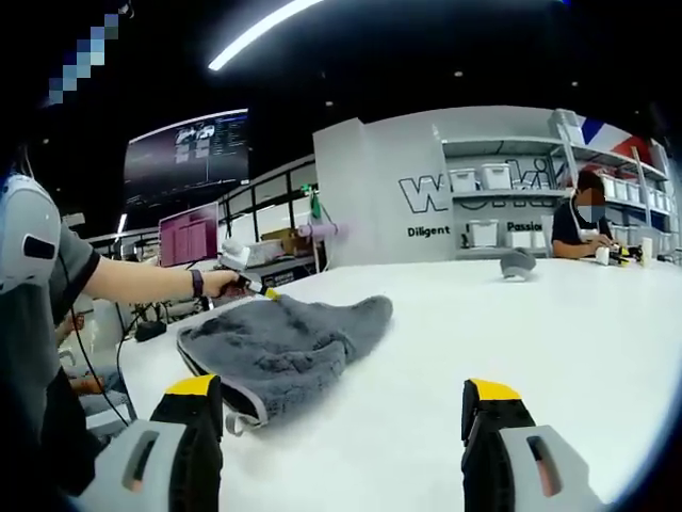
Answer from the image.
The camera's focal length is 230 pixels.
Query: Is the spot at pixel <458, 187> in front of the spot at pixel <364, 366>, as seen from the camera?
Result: No.
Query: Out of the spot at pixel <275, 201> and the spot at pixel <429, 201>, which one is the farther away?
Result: That's the spot at pixel <275, 201>.
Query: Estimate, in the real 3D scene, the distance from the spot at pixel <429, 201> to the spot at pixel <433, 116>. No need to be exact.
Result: 117 centimeters or so.
